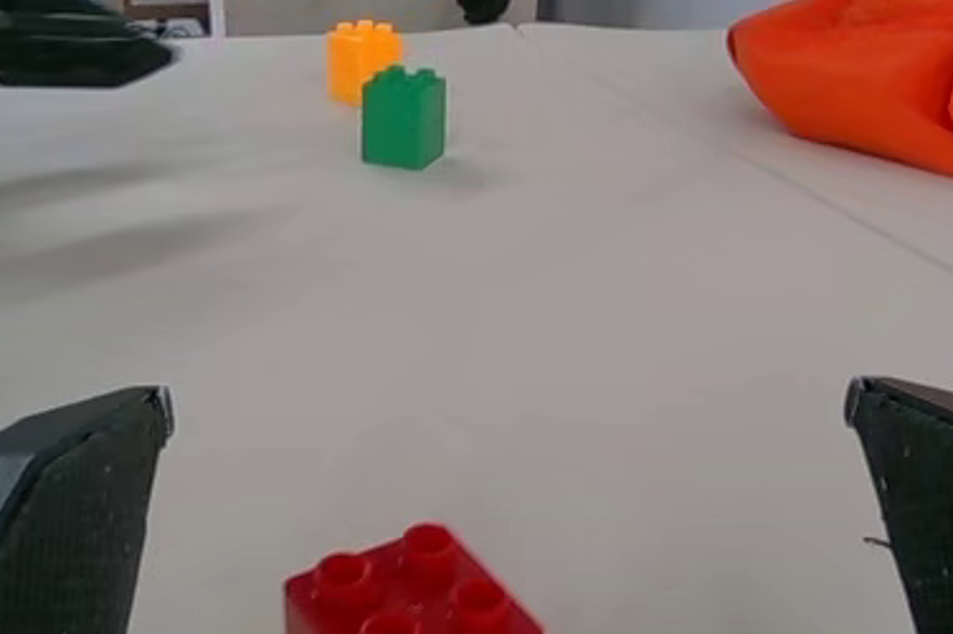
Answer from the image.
Query: Tell me which of the small yellow-orange studded plastic cube at (363, 49) and the green plastic cube at (401, 112) is more distant from the lens.
Result: The small yellow-orange studded plastic cube.
Query: Grasp planning: width of the green plastic cube at (401, 112)?
Result: 3.9 centimeters.
